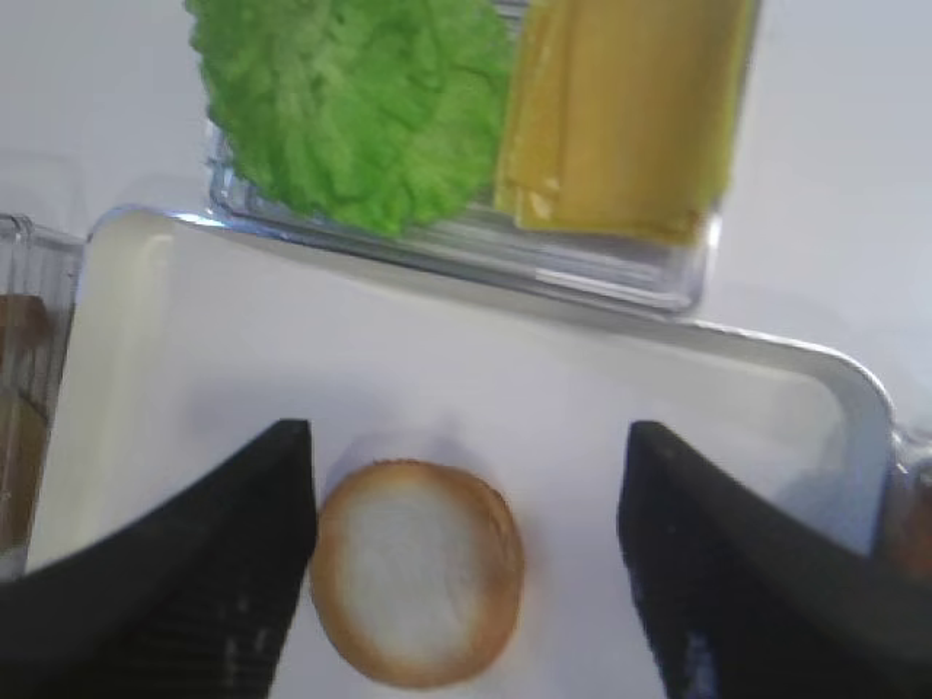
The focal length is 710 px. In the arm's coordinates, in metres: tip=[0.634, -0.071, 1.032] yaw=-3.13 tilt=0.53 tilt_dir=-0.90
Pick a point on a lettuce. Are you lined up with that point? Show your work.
Lettuce: at (357, 109)
Where the gripper would land: (617, 401)
Gap right in the image ≈ -0.100 m
Gap up in the image ≈ 0.119 m
Image right, in the arm's axes = (cos(yaw), sin(yaw)) = (cos(-3.13), sin(-3.13)) = (-1.000, -0.012)
Image up, in the arm's axes = (-sin(yaw), cos(yaw)) = (0.012, -1.000)
Move = gap right · image right + gap up · image up = -0.100 · (-1.000, -0.012) + 0.119 · (0.012, -1.000) = (0.101, -0.118) m
Goal = tip + move = (0.634, -0.071) + (0.101, -0.118) = (0.735, -0.189) m
Length of the move = √(0.101² + (-0.118)²) = 0.155 m
Lined up (within 0.02 m)? 0.155 ≥ 0.02, so no
